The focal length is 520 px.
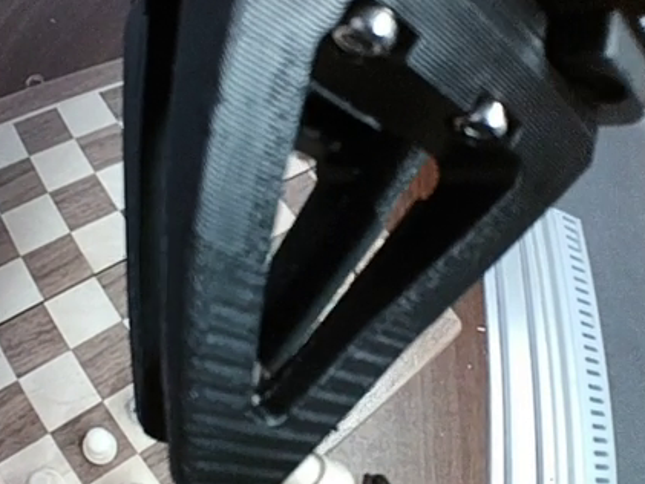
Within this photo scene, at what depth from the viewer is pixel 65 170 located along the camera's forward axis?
272 mm

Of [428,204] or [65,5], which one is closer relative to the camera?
[428,204]

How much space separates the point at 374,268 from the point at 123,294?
20.6cm

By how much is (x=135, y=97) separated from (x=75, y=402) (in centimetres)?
19.0

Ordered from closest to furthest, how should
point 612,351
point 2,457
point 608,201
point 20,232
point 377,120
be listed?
point 377,120 → point 2,457 → point 20,232 → point 612,351 → point 608,201

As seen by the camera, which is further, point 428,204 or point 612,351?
point 612,351

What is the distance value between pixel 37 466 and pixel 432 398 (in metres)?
0.23

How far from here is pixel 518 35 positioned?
0.06 metres

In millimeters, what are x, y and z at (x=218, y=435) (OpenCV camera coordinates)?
(-14, 26, 64)

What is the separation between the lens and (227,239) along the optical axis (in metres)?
0.06

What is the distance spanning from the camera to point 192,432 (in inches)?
2.45

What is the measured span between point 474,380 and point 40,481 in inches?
10.59

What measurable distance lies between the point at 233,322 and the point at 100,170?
0.836ft

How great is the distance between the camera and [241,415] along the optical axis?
0.07 m

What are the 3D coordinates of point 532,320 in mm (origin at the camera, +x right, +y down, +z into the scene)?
(164, 62, 379)

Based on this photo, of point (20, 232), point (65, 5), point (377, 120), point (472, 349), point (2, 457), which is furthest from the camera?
point (65, 5)

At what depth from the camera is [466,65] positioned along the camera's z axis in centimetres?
6.0

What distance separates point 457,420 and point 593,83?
286 millimetres

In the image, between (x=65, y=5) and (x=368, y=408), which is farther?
(x=65, y=5)

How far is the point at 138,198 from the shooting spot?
7.5 cm

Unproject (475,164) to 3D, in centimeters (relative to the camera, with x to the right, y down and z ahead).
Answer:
(2.3, -1.2, 7.5)

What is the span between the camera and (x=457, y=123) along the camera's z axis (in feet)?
0.22

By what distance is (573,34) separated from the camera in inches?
2.49
